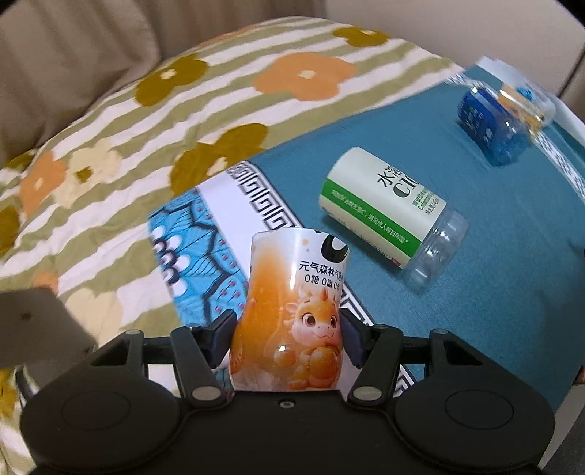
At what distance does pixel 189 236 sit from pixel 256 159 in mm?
110

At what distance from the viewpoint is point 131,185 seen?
21.49 inches

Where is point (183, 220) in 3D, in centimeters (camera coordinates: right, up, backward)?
(-10.1, 3.1, -25.2)

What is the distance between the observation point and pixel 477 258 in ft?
0.679

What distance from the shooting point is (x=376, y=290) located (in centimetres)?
20.7

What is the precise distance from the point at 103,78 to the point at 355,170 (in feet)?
3.888

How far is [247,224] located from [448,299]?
0.612 ft

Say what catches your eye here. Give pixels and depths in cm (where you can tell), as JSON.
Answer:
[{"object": "teal cloth", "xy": [475, 255], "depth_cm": 20.8}, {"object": "cartoon dragon label", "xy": [292, 314], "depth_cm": 11.8}, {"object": "grey box", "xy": [37, 329]}]

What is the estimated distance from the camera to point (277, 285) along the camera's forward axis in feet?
0.406

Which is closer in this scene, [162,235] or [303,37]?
[162,235]

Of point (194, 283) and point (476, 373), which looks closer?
point (476, 373)

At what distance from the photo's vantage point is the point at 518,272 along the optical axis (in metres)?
0.195

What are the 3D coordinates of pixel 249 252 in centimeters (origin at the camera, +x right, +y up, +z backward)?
(-3.2, 0.0, -23.1)

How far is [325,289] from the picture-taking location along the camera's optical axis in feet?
0.414

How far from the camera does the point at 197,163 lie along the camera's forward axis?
0.546 m

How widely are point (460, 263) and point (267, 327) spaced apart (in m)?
0.187

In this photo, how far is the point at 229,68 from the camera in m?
0.689
